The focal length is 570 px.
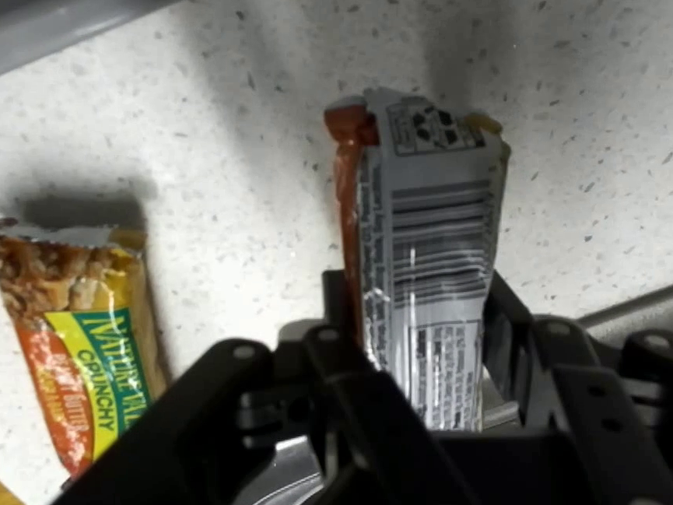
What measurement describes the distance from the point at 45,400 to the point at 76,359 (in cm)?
2.3

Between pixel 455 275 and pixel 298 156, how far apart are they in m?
0.067

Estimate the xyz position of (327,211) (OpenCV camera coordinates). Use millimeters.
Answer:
(-3, -14, 193)

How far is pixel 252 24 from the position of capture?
15.8 cm

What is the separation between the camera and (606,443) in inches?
3.35

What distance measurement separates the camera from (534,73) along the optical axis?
180 millimetres

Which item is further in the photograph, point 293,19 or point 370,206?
point 293,19

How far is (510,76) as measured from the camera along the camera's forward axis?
17.9 cm

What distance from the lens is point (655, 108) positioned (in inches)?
7.62

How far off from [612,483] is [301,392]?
0.059 metres

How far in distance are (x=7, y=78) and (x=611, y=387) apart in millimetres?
165

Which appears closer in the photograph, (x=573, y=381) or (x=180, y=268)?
(x=573, y=381)

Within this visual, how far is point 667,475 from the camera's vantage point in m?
0.079

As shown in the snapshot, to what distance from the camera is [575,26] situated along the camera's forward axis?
175 millimetres

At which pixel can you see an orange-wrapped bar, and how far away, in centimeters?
(438, 219), 13.7 centimeters

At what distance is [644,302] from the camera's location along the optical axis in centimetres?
24.0

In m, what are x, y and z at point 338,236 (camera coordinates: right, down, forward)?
(0.001, -0.006, 0.199)

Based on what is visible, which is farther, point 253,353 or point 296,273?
point 296,273
